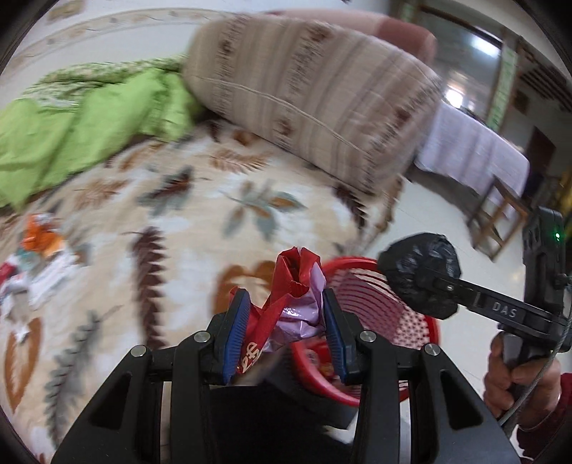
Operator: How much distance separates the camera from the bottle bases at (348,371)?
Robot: Not in frame
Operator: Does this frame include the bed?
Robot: Yes
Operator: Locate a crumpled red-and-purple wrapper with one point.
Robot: (291,303)
